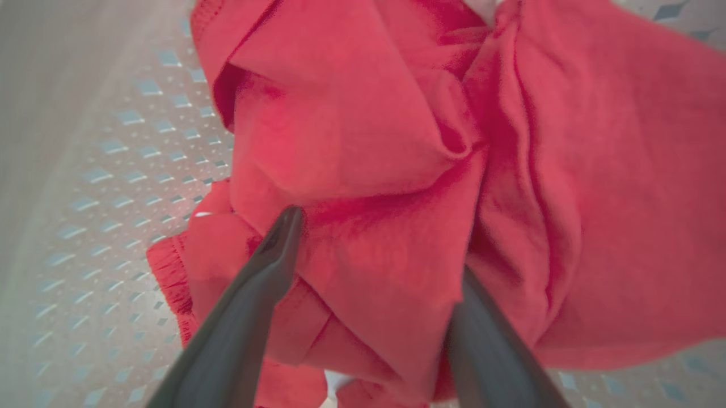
Of the spot at (x=60, y=188) and the spot at (x=173, y=253), the shallower in depth is the spot at (x=60, y=188).
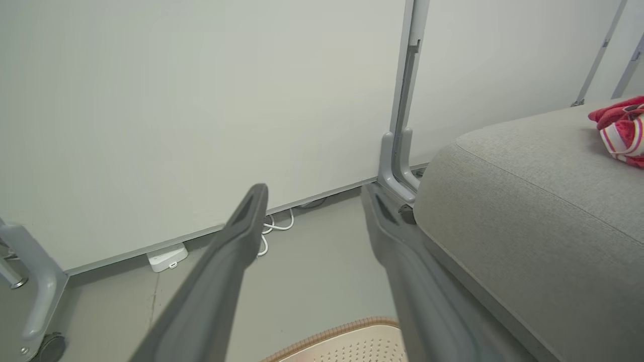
Of the spot at (x=105, y=255) and the spot at (x=436, y=348), the shallower in depth is the spot at (x=436, y=348).
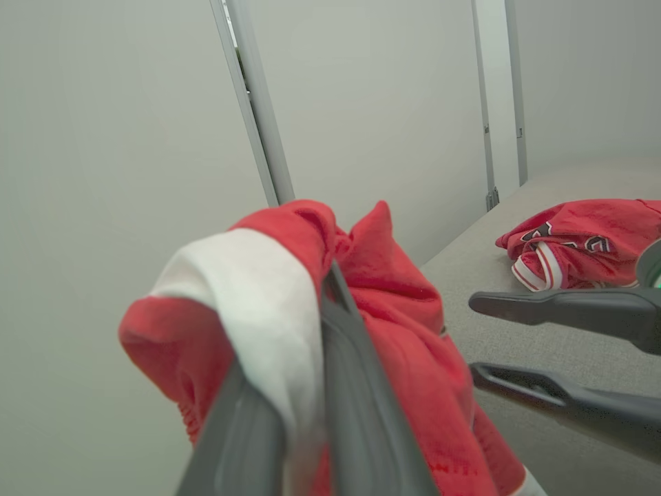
Of the spot at (x=304, y=88) and the spot at (x=507, y=355), the shallower in depth is the spot at (x=507, y=355).
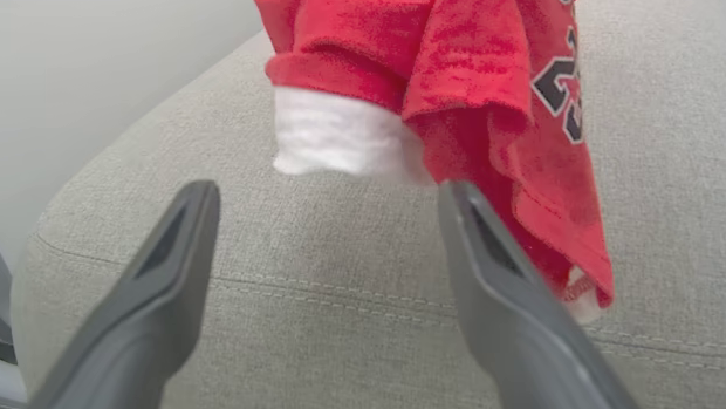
Of the spot at (x=614, y=86) and the spot at (x=701, y=11), the shallower in depth is the spot at (x=614, y=86).
